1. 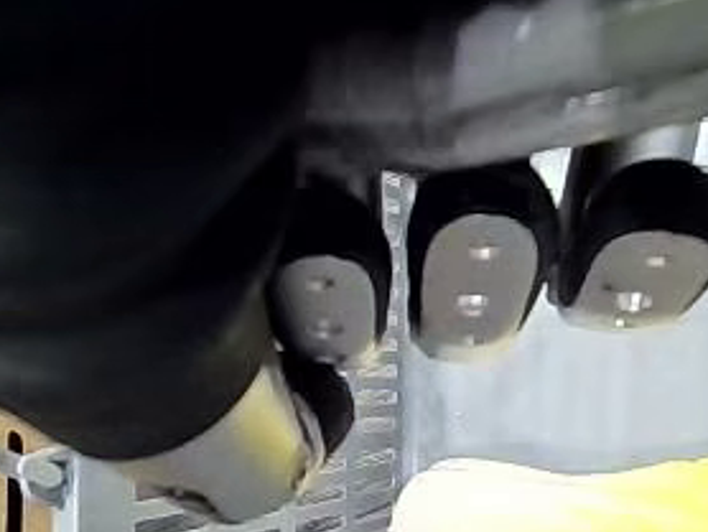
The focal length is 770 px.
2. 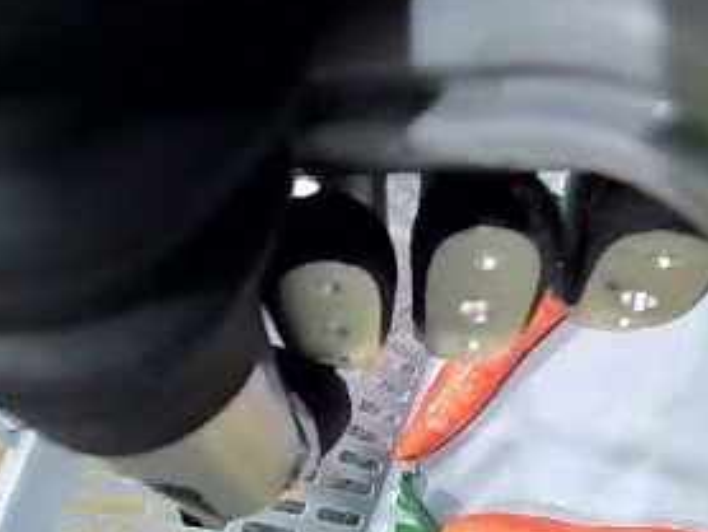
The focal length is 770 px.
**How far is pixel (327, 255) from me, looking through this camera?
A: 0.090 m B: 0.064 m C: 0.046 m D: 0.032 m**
A

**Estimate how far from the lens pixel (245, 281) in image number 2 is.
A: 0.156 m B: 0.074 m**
B

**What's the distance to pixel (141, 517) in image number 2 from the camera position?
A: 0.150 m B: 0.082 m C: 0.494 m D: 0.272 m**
D

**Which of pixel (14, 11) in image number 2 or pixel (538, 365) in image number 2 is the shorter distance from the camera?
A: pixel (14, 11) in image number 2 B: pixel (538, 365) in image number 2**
A

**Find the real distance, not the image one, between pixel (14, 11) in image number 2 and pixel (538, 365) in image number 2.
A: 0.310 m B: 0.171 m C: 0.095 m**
A

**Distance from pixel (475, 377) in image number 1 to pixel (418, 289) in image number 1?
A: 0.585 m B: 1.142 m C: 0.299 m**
C

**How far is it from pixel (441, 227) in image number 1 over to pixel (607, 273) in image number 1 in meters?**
0.024 m.

